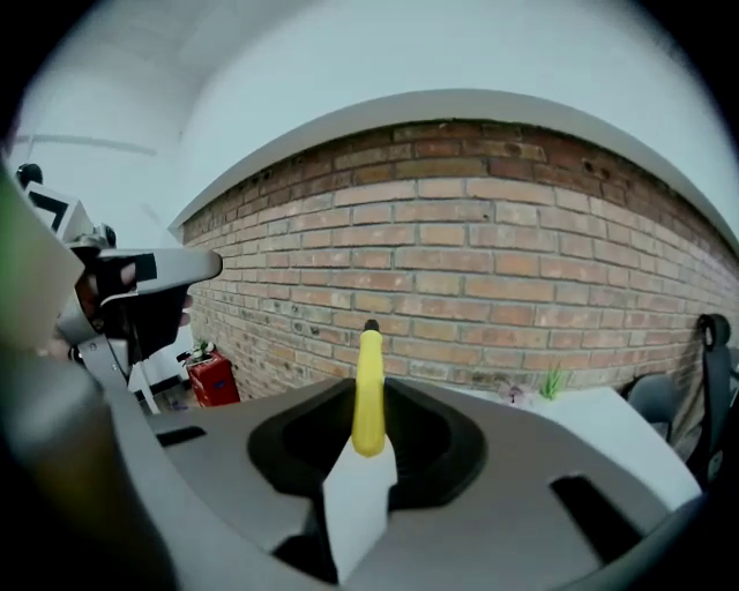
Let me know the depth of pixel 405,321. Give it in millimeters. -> about 438 millimeters
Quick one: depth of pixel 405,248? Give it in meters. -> about 0.416 meters
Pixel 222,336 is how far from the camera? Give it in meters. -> about 0.811 meters
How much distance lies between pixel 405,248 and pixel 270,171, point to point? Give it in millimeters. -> about 606 millimeters
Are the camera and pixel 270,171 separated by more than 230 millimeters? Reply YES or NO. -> YES
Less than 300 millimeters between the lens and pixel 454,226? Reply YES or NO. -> NO
